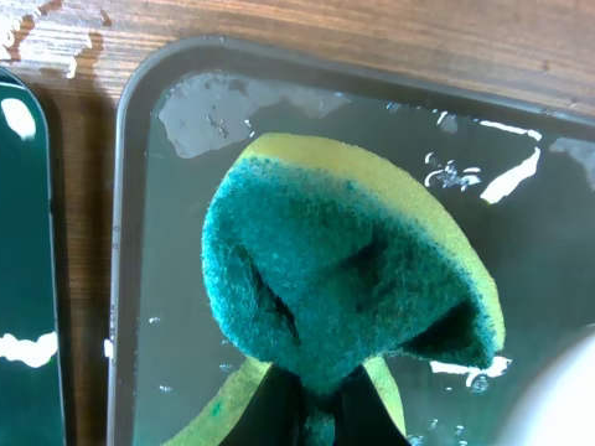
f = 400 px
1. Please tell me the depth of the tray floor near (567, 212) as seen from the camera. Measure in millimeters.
Somewhere near 286 mm.
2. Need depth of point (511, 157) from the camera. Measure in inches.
Roughly 10.3 in from the viewpoint.
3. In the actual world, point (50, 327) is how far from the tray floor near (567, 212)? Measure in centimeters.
Just about 35.0 cm.
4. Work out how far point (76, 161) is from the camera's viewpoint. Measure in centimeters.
Estimated at 21.3 cm.
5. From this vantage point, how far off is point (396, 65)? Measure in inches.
9.1 in from the camera.
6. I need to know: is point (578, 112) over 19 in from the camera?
No
